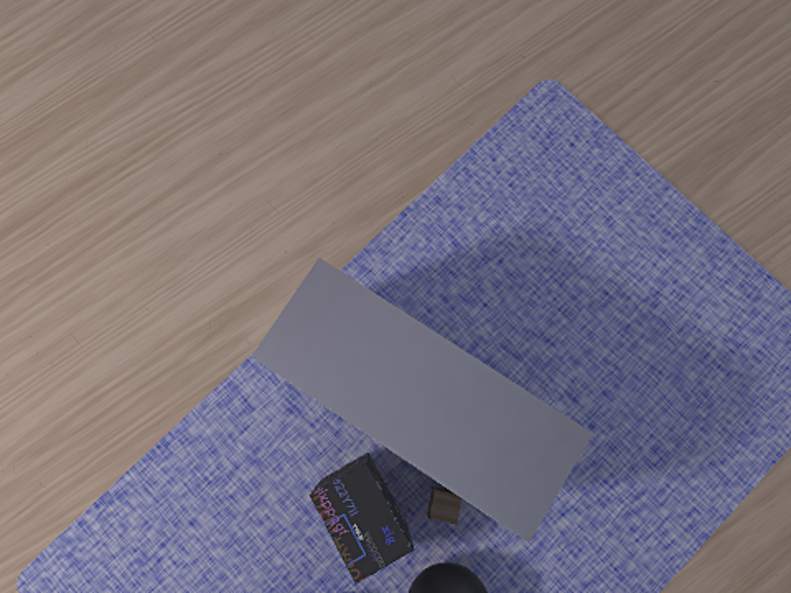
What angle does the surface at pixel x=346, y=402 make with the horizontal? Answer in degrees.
0°
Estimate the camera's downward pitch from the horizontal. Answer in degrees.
80°
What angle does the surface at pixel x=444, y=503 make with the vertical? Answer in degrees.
89°
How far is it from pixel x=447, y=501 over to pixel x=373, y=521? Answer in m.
0.097 m
